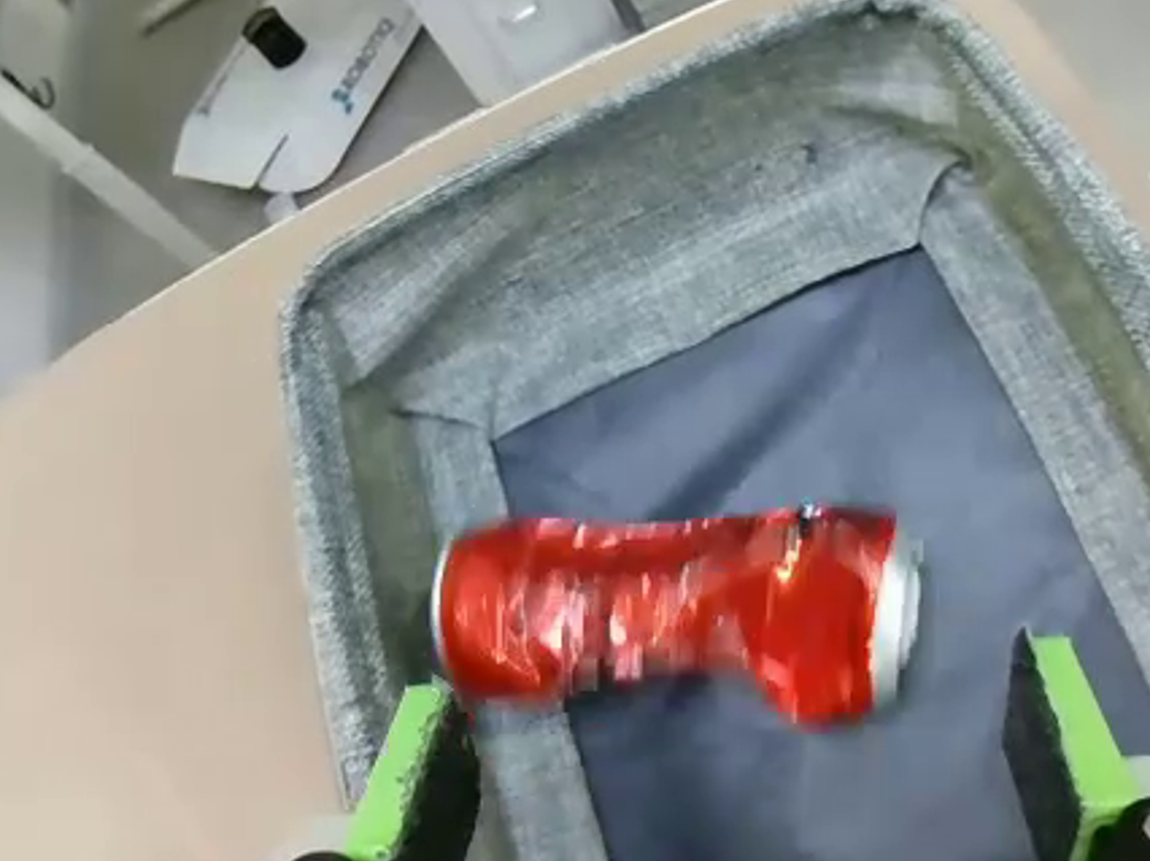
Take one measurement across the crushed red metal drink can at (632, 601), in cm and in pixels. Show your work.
Actual size ≈ 12.6 cm
Endpoints: (433, 588), (915, 621)
Size in the image = √((915 - 433)² + (621 - 588)²) = 483 px
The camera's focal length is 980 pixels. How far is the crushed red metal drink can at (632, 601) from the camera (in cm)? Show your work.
Distance from the camera = focal length × actual size / size in the image = 980 × 12.6 / 483 = 25.6 cm
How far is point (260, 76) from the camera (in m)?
1.75
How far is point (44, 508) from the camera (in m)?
0.42
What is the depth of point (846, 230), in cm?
30.4
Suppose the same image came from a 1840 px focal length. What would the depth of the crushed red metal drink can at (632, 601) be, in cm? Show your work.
Distance from the camera = focal length × actual size / size in the image = 1840 × 12.6 / 483 = 48.0 cm
